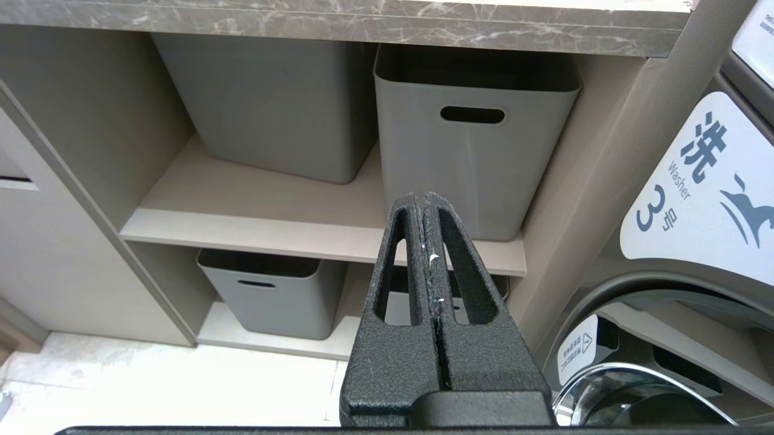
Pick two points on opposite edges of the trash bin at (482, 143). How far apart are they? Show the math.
Physical size ≈ 23.6 cm
Endpoints: (379, 138), (553, 148)
Size in pixels = sqrt((553 - 379)^2 + (148 - 138)^2) = 174 px
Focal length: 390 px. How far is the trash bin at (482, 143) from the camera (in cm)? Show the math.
Depth = focal length * physical size / size in pixels = 390 * 23.6 / 174 = 52.9 cm
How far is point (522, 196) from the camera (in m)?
0.604
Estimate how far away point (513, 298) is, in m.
0.726
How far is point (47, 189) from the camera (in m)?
0.613
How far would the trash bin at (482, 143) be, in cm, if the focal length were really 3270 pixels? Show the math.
Depth = focal length * physical size / size in pixels = 3270 * 23.6 / 174 = 443.5 cm
